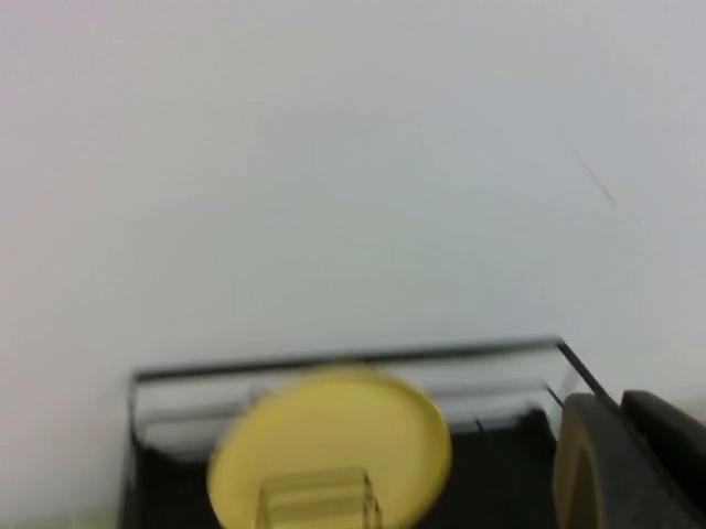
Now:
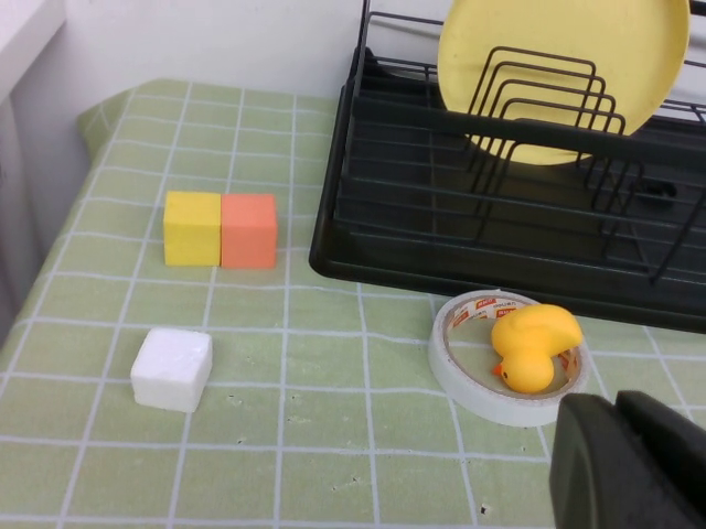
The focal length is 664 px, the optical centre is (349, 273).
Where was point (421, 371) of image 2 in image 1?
out of view
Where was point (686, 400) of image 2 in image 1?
out of view
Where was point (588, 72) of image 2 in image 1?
[364, 474]
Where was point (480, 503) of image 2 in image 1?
out of view
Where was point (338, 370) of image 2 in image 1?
out of view
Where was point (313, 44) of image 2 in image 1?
[86, 463]
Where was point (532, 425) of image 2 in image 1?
out of view
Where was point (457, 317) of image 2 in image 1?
out of view
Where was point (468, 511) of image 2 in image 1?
out of view
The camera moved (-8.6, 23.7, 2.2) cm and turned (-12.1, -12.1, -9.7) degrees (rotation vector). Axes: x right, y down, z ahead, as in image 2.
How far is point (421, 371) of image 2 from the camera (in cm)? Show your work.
Match in image 1: out of view, so can't triangulate
Depth ~ 41.3 cm
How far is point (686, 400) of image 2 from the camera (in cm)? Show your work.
Match in image 1: out of view, so can't triangulate
Depth ~ 42.1 cm
